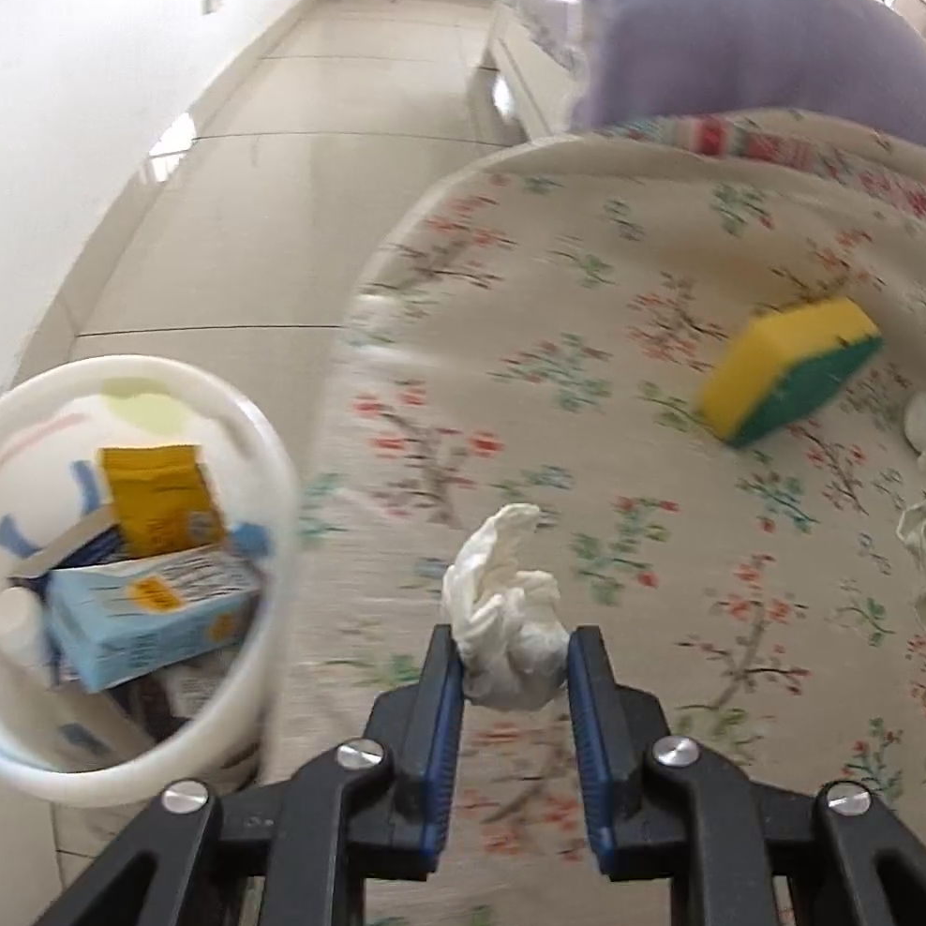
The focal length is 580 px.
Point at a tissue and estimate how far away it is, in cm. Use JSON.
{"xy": [510, 636], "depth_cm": 11.0}
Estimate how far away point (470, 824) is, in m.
0.147
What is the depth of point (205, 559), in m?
0.269
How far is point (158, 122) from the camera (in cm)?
67.6
